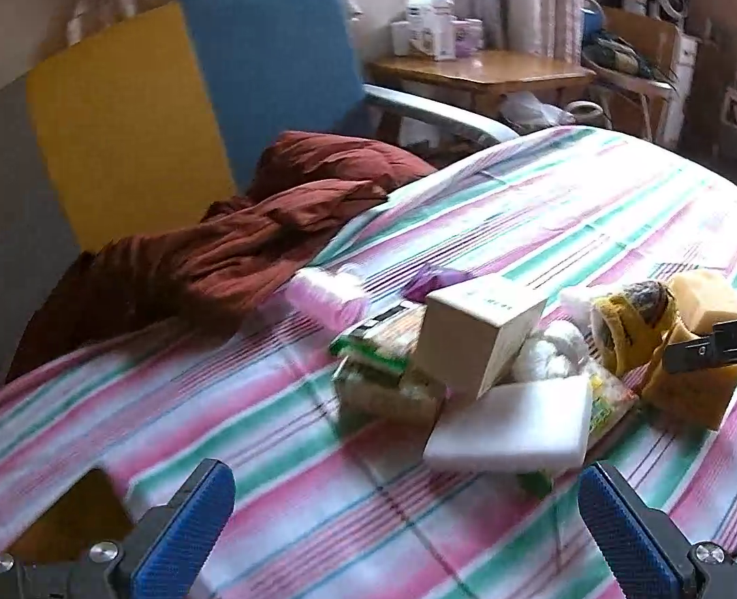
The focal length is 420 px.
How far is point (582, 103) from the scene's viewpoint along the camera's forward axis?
96.0 centimetres

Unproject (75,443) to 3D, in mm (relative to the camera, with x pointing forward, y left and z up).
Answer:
(294, 269, -120)

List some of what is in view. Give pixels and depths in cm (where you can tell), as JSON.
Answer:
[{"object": "pink roll", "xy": [329, 292], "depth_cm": 34.6}, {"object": "purple scrap", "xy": [438, 279]}, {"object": "dark red cloth", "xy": [244, 251], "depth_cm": 39.7}, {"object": "gold box", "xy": [87, 517], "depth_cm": 21.4}]

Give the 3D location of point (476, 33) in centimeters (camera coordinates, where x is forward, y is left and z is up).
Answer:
(123.8, -35.5, 95.7)

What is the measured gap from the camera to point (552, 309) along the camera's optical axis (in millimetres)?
348

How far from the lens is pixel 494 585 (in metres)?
0.184

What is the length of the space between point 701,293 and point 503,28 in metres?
1.497

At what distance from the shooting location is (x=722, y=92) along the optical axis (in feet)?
5.328

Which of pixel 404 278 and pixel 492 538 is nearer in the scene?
pixel 492 538

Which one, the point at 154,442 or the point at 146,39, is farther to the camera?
the point at 146,39

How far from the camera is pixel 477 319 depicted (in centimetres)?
23.3

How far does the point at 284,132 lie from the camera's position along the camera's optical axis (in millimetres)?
677

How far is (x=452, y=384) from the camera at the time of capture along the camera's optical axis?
25.2 centimetres

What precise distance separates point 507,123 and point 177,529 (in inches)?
48.11

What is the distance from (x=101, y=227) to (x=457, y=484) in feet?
2.855

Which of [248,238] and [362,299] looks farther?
[248,238]

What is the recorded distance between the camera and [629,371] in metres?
0.265

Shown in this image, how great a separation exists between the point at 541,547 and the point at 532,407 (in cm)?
8.5
